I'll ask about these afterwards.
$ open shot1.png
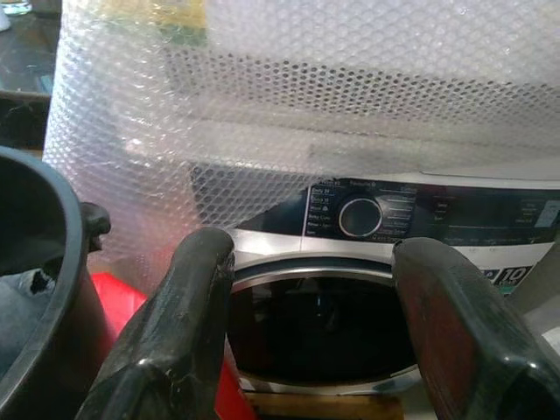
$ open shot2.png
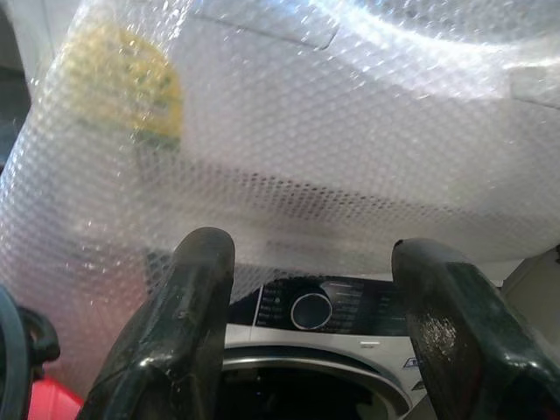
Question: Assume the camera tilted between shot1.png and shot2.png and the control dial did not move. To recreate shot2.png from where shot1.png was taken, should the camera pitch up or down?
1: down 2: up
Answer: 2

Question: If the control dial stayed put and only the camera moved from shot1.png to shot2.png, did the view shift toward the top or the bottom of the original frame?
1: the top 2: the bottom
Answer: 1

